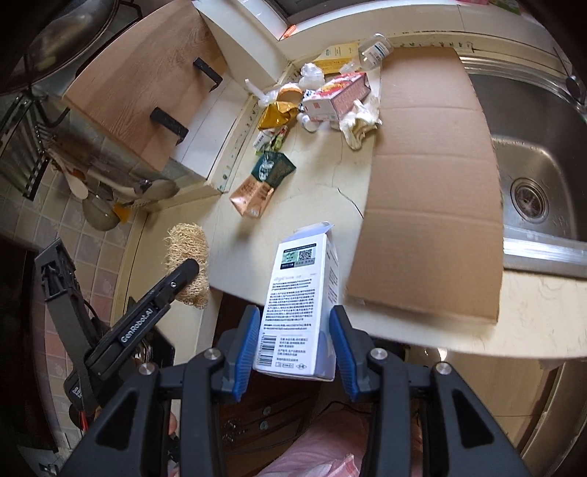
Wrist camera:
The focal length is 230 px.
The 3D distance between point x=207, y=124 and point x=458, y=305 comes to 512 millimetres.
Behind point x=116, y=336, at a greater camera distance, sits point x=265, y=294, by 195 millimetres.
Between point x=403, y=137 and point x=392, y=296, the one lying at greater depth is point x=403, y=137.
